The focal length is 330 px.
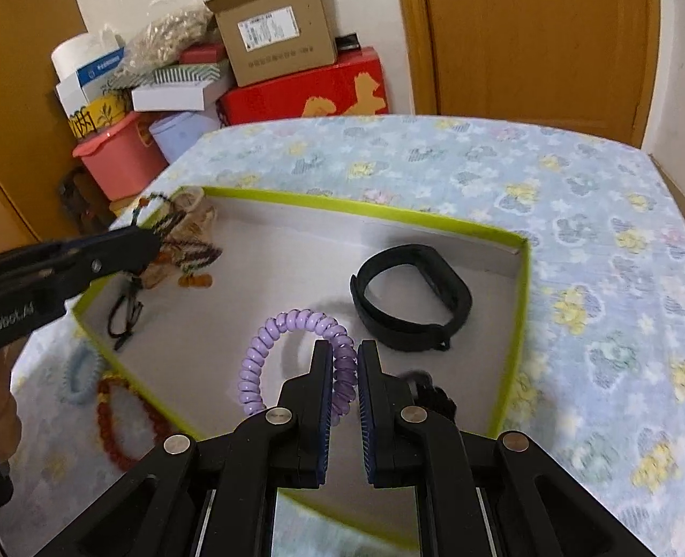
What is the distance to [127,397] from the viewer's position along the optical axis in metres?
0.172

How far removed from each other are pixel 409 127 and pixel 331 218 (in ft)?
0.559

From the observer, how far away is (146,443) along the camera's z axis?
0.150 metres

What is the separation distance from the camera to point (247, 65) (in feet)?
2.067

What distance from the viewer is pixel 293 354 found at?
0.172 meters

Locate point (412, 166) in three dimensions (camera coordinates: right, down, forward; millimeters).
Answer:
(60, -95, 265)

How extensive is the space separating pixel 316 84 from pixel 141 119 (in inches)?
18.22

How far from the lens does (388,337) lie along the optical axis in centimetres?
15.7

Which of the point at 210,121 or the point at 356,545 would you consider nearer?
the point at 356,545

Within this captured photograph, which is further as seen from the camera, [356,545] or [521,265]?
[521,265]

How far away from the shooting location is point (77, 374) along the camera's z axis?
0.628 ft

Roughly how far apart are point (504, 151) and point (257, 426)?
0.291 meters

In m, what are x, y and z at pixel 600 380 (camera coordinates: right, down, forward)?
(0.130, 0.053, 0.123)

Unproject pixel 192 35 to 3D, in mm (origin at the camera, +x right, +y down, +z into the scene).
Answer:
(-331, -532, 525)

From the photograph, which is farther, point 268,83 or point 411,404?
point 268,83

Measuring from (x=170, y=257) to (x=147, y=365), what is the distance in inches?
3.13

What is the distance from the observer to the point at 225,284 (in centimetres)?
21.6

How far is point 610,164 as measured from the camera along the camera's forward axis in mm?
220

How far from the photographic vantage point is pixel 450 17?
610 mm

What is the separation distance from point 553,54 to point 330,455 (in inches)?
41.63

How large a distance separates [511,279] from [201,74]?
0.744 metres

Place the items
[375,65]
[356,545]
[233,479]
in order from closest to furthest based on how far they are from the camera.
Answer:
[233,479] < [356,545] < [375,65]

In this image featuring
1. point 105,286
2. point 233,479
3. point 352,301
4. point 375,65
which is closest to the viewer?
point 233,479
